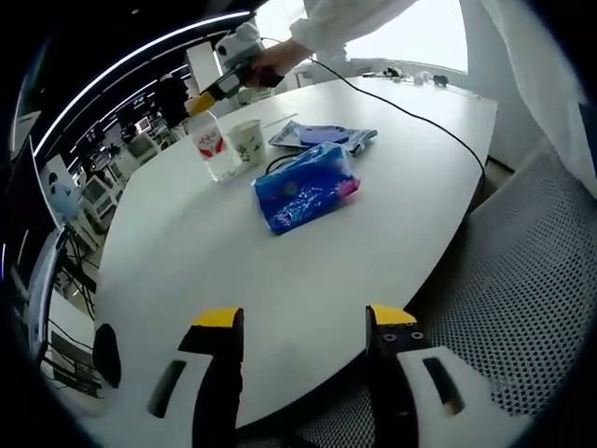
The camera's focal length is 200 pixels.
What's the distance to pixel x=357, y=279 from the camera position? Approximately 177 mm.
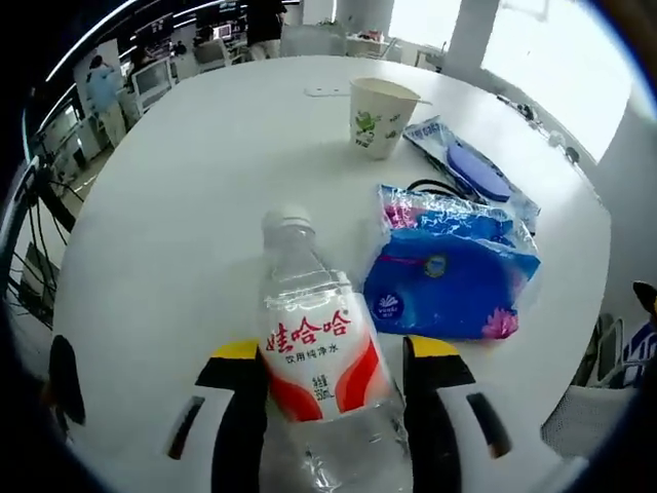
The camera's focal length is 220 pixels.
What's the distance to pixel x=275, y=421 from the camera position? Approximately 95 mm.
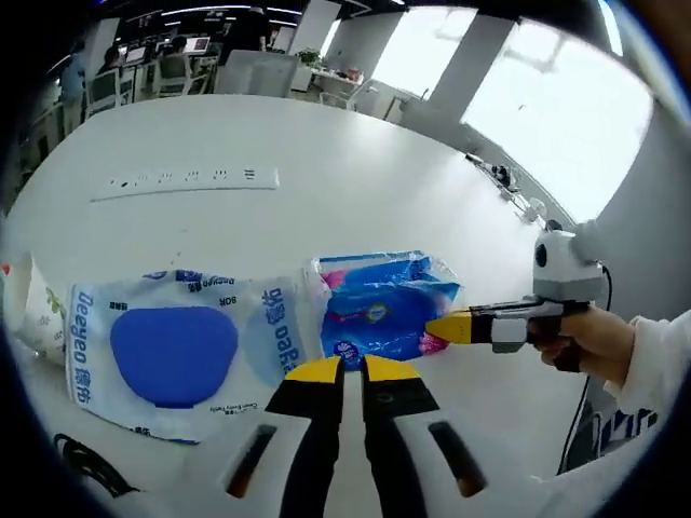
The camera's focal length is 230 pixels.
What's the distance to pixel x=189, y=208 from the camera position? Approximately 206 mm.
